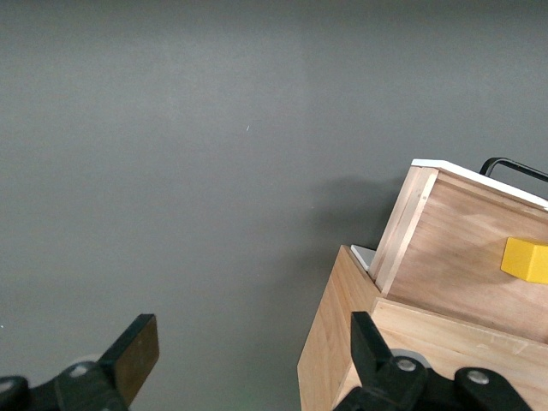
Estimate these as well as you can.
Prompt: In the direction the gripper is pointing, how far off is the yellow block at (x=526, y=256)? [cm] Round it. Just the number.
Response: 26

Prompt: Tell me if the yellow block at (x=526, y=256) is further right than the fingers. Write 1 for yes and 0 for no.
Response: 1

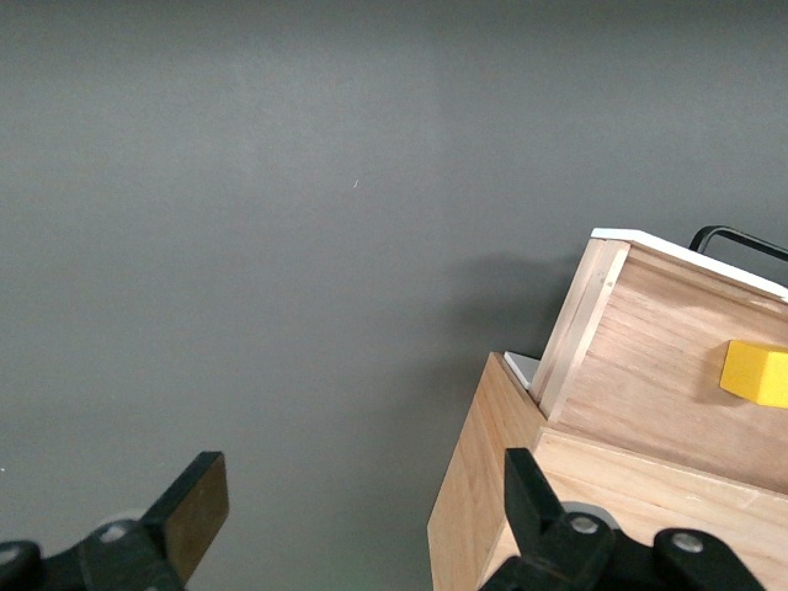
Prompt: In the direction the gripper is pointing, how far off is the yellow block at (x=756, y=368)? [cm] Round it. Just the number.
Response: 26

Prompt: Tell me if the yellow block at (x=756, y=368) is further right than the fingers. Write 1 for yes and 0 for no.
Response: 1

